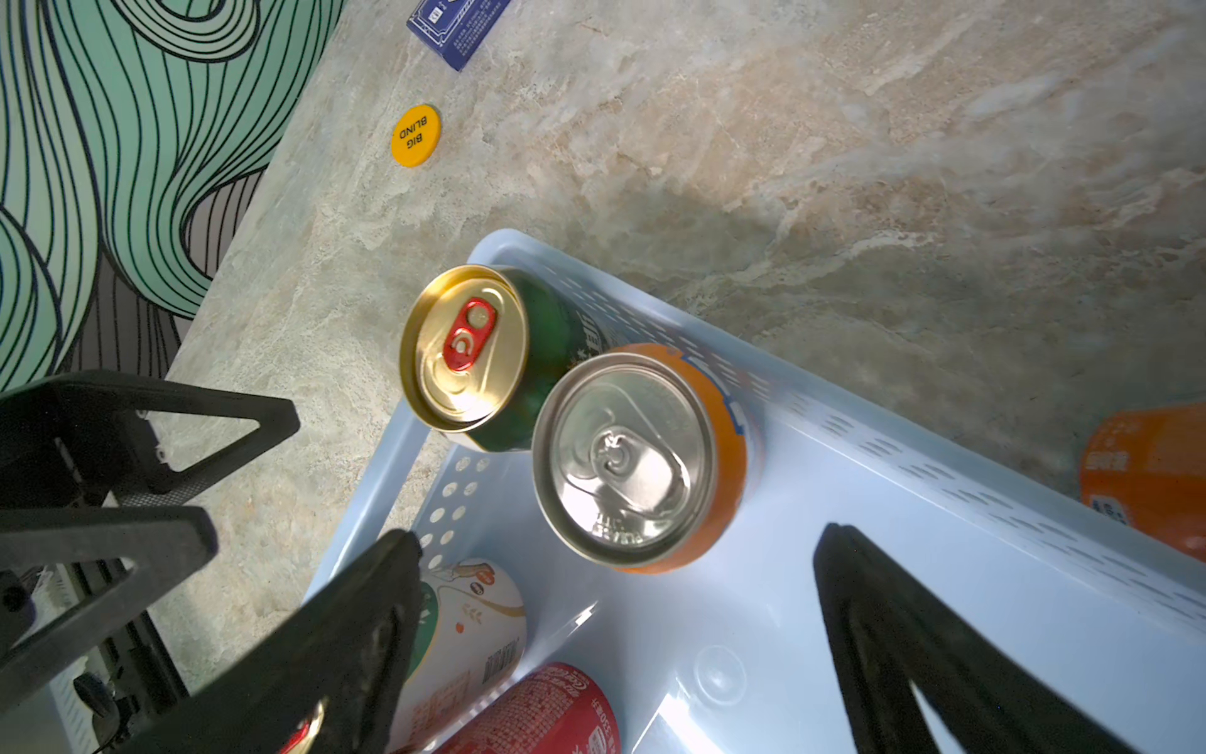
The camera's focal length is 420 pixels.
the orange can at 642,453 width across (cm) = 6
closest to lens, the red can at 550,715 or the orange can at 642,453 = orange can
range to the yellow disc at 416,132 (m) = 0.36
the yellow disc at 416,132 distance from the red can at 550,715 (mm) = 401
